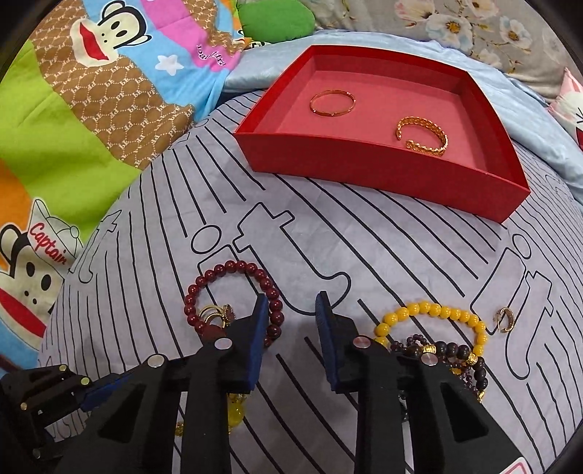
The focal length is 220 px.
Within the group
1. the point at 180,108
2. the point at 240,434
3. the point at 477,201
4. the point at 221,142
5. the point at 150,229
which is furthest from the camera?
the point at 180,108

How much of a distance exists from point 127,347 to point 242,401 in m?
0.098

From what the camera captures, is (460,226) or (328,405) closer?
(328,405)

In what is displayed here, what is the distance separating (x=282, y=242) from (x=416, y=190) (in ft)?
0.353

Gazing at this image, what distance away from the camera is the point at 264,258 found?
0.147 metres

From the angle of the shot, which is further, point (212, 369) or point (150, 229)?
point (150, 229)

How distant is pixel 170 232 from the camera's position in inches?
6.85

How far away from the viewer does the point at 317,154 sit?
0.506 feet

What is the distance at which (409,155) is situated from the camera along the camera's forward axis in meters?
0.124

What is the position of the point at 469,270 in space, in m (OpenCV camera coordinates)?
(0.119, 0.017, 0.117)

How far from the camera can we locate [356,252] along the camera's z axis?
13.9 centimetres

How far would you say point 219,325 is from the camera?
0.121 meters

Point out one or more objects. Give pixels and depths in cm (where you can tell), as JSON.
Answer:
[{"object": "orange-yellow bracelet", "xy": [433, 313]}, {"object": "dark red bead bracelet", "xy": [233, 291]}, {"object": "gold open cuff", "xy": [424, 136], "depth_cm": 18.6}, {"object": "thin gold bangle", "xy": [332, 103]}, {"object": "red tray", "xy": [364, 171], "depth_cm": 15.3}, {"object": "small gold ring", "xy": [504, 319]}]

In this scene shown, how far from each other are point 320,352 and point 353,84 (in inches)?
12.49

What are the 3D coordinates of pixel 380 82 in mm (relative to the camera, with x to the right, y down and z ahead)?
(123, -229, 240)

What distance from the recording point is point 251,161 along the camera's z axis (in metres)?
0.186

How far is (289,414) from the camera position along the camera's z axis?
9.4cm

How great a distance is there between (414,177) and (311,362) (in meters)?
0.138
